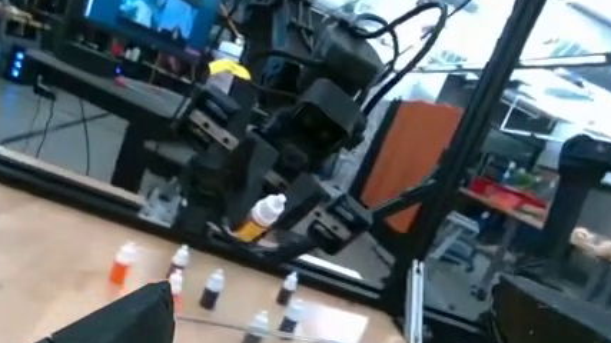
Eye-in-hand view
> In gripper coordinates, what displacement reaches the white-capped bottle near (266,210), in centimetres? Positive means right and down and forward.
-2.7, 6.1, 22.0
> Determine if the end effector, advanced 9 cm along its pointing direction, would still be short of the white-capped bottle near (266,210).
yes
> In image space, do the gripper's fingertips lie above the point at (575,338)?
yes
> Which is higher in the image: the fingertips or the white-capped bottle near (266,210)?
the white-capped bottle near (266,210)
